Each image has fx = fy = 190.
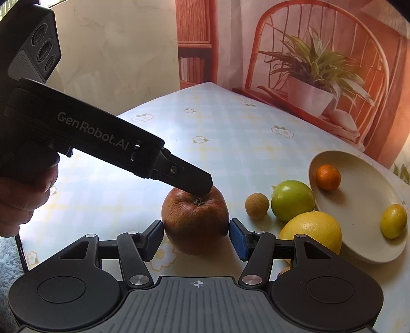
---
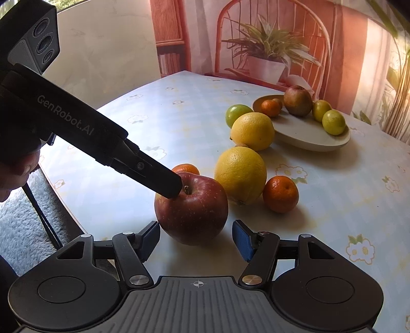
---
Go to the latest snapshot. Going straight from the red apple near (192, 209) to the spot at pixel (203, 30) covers 73.2 cm.
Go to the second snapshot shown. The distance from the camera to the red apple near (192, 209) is 12.1 cm.
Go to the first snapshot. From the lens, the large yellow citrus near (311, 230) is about 13.4 cm away.
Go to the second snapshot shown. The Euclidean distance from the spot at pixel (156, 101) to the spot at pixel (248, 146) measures 28.3 cm.
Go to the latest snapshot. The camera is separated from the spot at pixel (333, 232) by 16.5 cm.
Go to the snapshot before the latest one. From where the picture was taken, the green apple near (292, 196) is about 17.3 cm away.
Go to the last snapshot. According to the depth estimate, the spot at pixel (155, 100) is 43.8 cm from the camera.
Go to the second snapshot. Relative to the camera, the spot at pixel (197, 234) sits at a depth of 12.3 cm.
